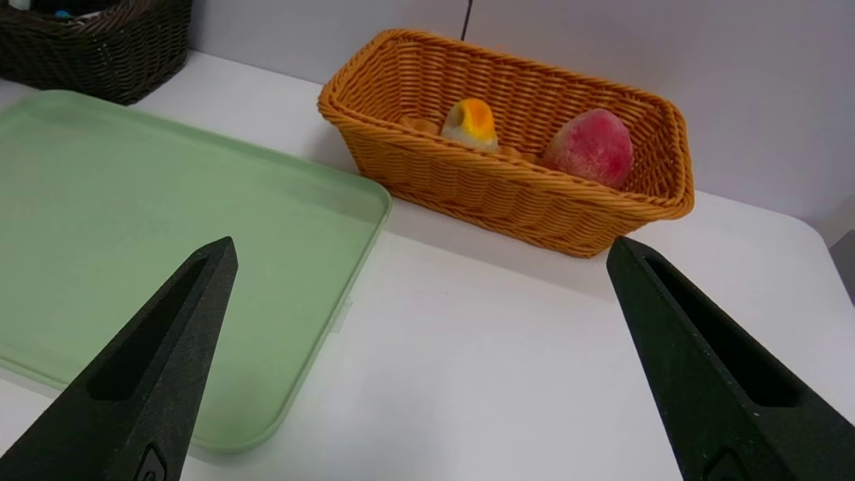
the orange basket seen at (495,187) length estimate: 11.4 inches
